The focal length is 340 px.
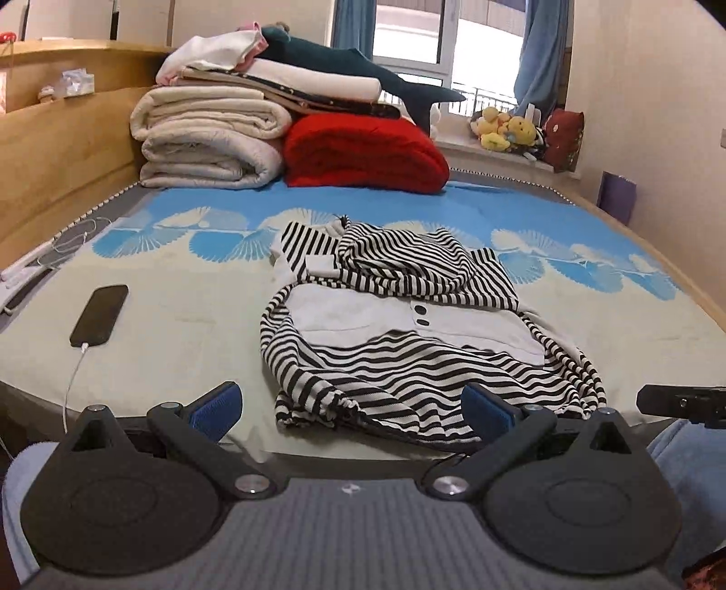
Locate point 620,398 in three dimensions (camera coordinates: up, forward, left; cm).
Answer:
(-14.6, 38.8, -41.2)

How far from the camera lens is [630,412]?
363 millimetres

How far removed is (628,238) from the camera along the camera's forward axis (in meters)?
1.047

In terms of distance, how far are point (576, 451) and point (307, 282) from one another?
20.71 inches

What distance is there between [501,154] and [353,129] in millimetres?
933

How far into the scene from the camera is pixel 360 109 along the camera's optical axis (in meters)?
1.062

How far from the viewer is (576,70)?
1310 mm

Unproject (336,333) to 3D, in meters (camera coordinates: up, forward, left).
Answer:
(-0.041, 0.470, 0.024)

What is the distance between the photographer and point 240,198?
971mm

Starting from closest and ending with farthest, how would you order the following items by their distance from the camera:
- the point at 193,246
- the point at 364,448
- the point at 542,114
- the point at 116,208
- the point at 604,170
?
1. the point at 364,448
2. the point at 193,246
3. the point at 116,208
4. the point at 604,170
5. the point at 542,114

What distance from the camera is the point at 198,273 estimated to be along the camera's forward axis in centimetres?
59.4

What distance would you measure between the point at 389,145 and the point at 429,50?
159.2 cm

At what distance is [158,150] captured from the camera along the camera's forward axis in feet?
3.200

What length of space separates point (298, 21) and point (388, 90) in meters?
0.601

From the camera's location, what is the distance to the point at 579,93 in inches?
52.95

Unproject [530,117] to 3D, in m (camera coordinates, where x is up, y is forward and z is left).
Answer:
(1.187, 1.710, -1.126)

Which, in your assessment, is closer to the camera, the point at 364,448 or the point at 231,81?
the point at 364,448

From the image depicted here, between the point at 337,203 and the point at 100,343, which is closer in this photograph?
the point at 100,343

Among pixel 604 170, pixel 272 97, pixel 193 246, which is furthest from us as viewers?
pixel 604 170

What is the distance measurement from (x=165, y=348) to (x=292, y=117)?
0.990m

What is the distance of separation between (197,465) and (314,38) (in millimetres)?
1680

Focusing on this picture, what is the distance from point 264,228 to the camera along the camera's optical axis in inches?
30.92

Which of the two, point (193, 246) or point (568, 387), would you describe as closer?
point (568, 387)
